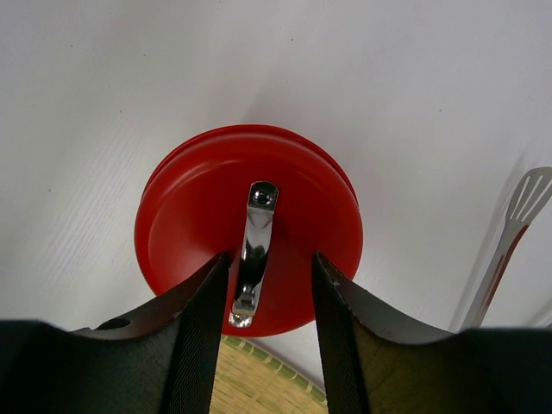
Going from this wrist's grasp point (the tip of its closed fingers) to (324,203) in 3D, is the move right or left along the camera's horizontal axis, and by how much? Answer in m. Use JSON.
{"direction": "right", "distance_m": 0.027}

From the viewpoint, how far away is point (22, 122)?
0.993 ft

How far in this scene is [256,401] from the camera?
0.329 meters

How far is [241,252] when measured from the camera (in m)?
0.153

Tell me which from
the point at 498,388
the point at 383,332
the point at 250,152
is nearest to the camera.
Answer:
the point at 498,388

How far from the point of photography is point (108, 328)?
7.0 centimetres

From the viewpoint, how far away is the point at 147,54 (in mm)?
301

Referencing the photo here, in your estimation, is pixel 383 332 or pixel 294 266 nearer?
pixel 383 332

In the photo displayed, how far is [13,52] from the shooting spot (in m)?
0.297

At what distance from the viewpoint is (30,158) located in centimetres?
30.6

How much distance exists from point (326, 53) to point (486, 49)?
150 millimetres

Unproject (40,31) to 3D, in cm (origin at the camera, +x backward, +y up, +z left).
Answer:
(-29.6, 15.8, 20.8)

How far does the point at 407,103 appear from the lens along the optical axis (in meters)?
0.314

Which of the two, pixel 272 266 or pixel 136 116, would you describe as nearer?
pixel 272 266

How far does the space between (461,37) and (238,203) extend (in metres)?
0.292

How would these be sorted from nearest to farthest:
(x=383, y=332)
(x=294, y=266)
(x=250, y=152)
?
(x=383, y=332), (x=250, y=152), (x=294, y=266)

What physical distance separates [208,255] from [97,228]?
0.663ft

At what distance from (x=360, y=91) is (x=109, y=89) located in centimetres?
22.9

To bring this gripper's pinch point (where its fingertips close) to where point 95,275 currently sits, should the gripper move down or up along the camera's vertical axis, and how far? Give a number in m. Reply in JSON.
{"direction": "down", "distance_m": 0.042}

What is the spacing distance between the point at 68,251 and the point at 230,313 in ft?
0.746

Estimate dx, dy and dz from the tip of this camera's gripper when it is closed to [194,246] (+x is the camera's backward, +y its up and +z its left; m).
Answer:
(-0.012, 0.003, 0.035)

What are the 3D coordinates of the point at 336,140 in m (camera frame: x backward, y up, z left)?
(-0.314, 0.065, -0.057)

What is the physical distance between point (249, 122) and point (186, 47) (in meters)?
0.088

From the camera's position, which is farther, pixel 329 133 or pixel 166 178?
pixel 329 133

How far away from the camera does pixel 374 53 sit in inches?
12.15

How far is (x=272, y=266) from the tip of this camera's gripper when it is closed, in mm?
20

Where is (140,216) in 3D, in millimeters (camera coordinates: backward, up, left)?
(-148, -3, 60)
